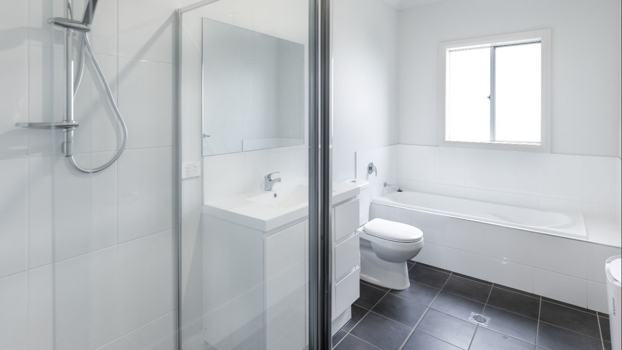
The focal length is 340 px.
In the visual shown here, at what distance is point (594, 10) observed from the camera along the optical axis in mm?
2527

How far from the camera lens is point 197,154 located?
118 cm

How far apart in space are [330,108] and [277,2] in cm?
41

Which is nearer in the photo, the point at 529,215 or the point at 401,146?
the point at 529,215

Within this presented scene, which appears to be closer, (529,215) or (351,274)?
(351,274)

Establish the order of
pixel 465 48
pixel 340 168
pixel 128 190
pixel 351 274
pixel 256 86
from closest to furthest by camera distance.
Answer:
pixel 128 190 < pixel 256 86 < pixel 351 274 < pixel 340 168 < pixel 465 48

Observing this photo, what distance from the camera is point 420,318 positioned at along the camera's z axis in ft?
7.12

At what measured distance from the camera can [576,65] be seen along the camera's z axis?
269cm

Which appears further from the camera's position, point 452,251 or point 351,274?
point 452,251

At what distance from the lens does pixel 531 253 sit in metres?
2.53

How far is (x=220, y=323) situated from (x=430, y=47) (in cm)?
333

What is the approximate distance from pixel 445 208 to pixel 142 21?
10.6ft

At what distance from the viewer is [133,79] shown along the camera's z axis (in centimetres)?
97

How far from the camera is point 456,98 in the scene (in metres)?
3.55

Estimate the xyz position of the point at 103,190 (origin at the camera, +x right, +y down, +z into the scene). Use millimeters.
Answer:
(-563, 42, 918)

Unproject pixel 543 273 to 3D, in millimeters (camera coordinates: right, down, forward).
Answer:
(1691, 718, 2463)

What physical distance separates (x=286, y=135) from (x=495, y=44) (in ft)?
9.64

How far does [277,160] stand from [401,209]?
2.19 m

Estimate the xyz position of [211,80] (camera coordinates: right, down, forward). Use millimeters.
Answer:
(-344, -330, 1177)

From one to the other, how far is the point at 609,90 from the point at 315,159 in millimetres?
778

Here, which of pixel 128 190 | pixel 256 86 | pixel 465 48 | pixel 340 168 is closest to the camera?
pixel 128 190

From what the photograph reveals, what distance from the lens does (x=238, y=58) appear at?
119 cm

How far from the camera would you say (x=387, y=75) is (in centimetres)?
352
